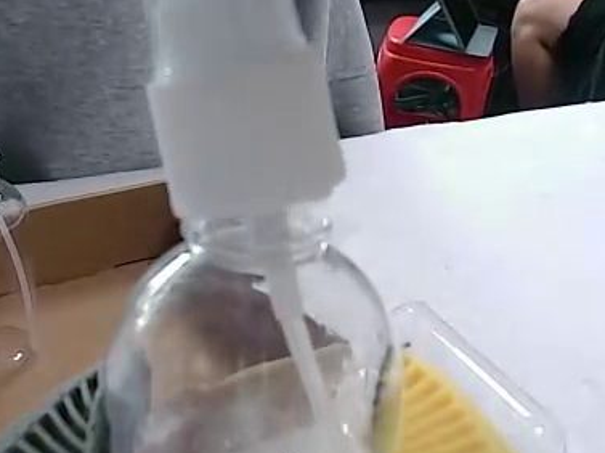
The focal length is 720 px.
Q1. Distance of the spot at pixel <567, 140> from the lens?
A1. The distance between the lens and the spot at pixel <567, 140> is 60.9 cm.

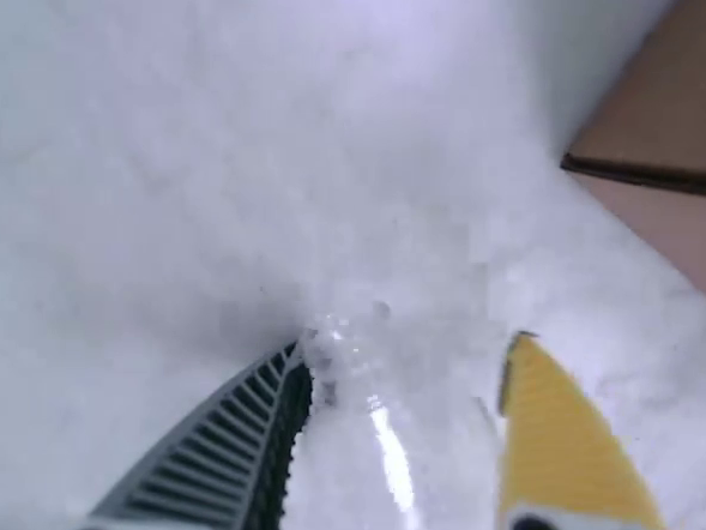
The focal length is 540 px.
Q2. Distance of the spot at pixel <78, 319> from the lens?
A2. The distance between the lens and the spot at pixel <78, 319> is 11.6 cm.

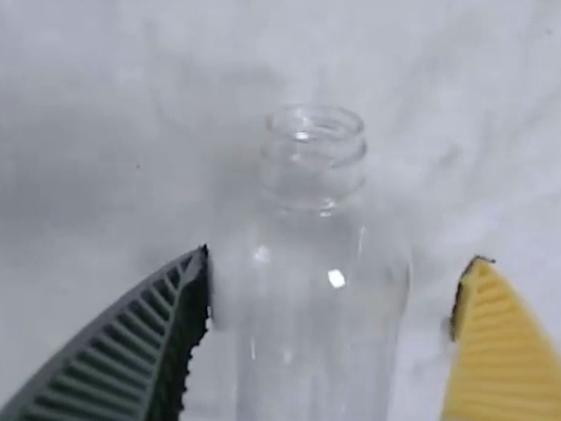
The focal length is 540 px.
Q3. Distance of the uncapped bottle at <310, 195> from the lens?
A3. The distance between the lens and the uncapped bottle at <310, 195> is 12.7 cm.

